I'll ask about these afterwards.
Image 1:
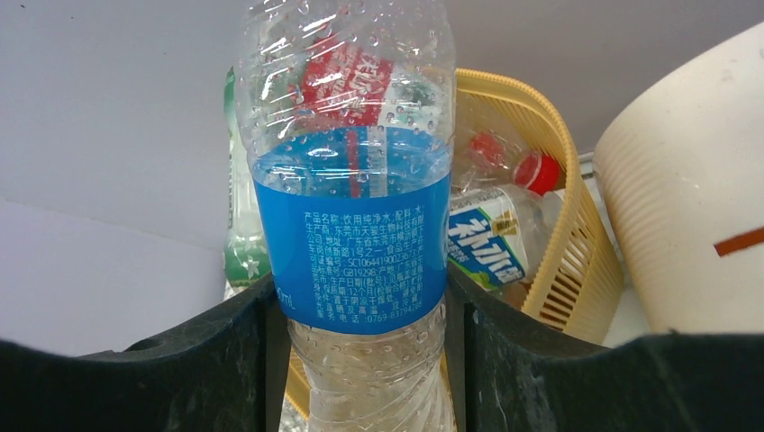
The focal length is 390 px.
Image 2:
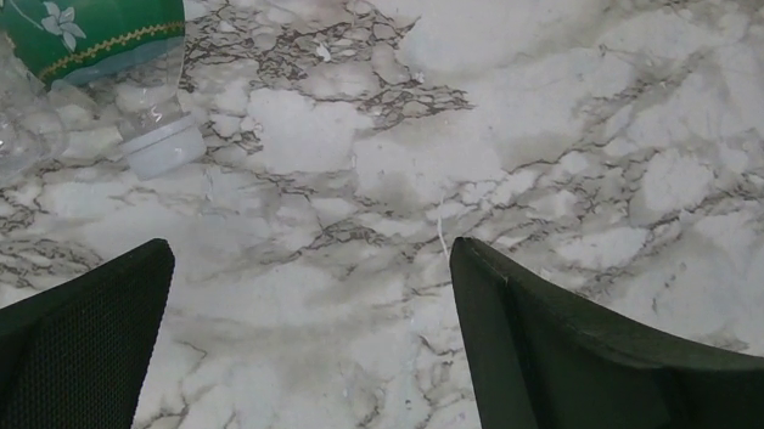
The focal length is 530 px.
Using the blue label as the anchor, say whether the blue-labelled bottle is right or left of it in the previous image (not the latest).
Left
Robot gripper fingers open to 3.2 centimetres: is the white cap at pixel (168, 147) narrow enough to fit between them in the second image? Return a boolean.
True
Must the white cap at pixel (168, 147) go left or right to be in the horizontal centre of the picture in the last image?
Right
